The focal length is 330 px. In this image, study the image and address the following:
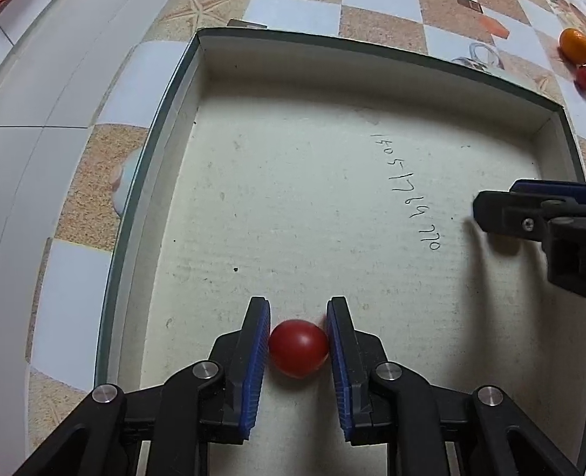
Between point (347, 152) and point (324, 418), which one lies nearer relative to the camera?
point (324, 418)

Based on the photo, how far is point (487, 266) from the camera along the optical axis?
14.0 cm

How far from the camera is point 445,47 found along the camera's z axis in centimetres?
18.7

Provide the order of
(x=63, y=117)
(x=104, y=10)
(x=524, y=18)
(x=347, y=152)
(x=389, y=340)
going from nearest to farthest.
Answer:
(x=389, y=340) → (x=347, y=152) → (x=524, y=18) → (x=63, y=117) → (x=104, y=10)

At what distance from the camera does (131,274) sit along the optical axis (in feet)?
0.363

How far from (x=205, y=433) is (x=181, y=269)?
0.081 meters

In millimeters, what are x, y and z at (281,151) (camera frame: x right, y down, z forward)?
(-5, -40, 151)

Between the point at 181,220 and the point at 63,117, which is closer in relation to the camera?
the point at 181,220

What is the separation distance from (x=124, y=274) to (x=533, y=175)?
214mm

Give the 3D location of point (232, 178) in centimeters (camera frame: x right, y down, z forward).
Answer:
(-2.7, -2.6, 14.7)

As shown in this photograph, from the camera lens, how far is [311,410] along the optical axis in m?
0.120

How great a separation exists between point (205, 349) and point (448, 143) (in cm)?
15.4

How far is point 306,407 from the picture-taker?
0.396 feet

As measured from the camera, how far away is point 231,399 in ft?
0.240

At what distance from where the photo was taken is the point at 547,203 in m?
0.090

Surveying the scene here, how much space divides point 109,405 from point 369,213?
12.3 centimetres

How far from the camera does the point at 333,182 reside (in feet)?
0.485

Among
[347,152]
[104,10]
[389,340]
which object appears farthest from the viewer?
[104,10]

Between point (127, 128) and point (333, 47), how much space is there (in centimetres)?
11.2

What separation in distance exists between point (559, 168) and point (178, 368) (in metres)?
0.222

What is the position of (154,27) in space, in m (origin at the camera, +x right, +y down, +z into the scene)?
(-0.093, -0.138, 0.174)

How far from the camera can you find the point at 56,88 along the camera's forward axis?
83.5 centimetres

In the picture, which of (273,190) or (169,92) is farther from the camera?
(273,190)
